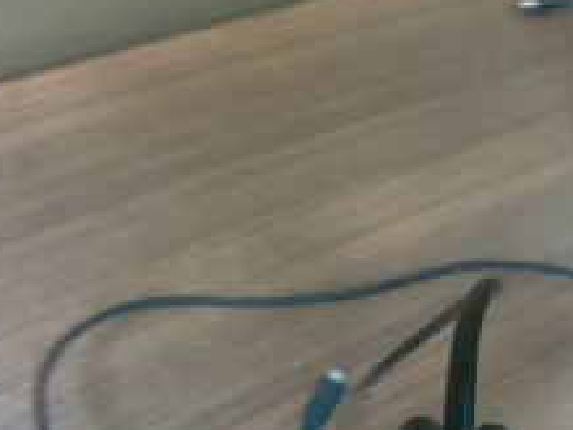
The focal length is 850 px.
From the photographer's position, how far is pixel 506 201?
19.33 inches

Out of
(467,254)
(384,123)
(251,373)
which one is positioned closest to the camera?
(251,373)

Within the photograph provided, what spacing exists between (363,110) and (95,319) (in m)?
0.19

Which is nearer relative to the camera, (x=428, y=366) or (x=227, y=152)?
(x=428, y=366)

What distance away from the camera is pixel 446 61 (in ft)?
1.75

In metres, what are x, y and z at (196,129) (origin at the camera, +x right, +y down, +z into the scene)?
(-0.049, -0.050, 0.503)

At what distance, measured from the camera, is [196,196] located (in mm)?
484

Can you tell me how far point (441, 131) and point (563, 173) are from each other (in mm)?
80

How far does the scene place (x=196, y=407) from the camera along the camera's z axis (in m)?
0.43

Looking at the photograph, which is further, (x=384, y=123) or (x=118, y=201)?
(x=384, y=123)

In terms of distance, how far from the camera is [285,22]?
541mm

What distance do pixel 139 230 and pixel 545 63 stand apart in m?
0.28

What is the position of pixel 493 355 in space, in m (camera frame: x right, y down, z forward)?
(0.112, 0.076, 0.448)

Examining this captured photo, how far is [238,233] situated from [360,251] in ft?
0.22

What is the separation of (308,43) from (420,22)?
0.253ft

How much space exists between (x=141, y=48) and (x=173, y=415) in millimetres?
220

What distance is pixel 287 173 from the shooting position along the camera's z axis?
49.3 centimetres

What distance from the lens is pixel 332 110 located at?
0.51 m

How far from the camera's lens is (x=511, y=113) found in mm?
520

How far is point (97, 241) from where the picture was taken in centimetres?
47.0

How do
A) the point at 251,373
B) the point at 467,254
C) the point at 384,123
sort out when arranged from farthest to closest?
the point at 384,123 → the point at 467,254 → the point at 251,373

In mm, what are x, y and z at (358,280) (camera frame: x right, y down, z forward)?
(40, 35, 465)
